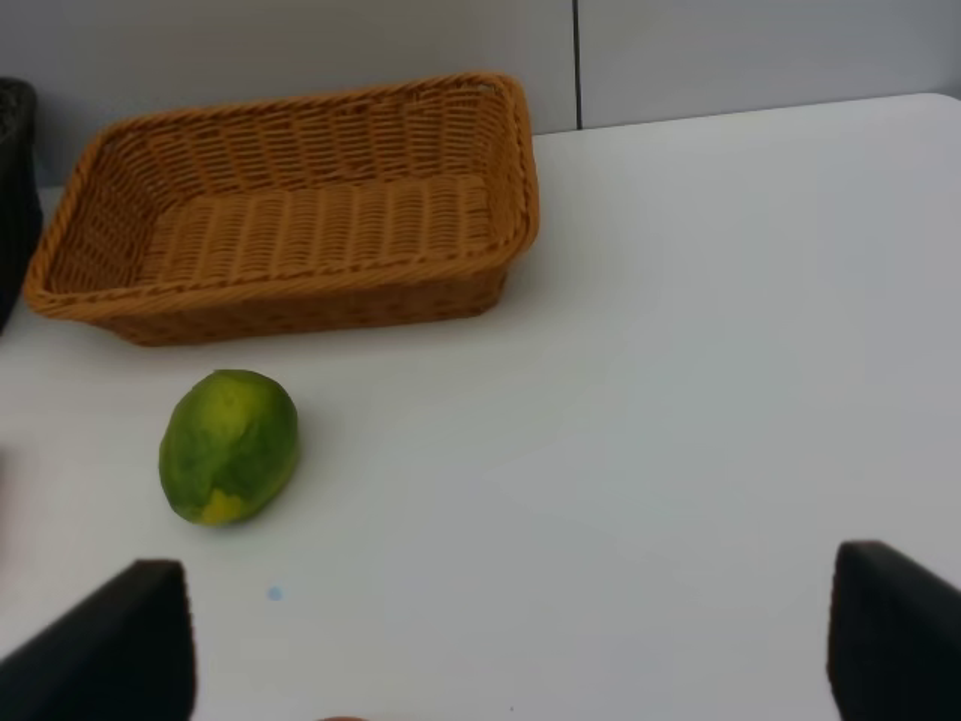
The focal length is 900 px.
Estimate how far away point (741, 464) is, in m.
0.45
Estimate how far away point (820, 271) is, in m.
0.54
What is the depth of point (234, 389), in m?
0.45
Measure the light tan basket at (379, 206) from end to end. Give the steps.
Actual span ≈ 29.3 cm
Opposite edges: (38, 248), (536, 186)
Span in pixels = √((536 − 38)² + (248 − 186)²) = 502 px
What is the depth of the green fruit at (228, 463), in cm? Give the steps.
Actual span ≈ 7.6 cm
Opposite edges: (228, 370), (228, 521)
Span in pixels = 521 − 370 = 151 px
Distance from the camera = focal length × actual span / span in pixels = 900 × 7.6 / 151 = 45.3 cm
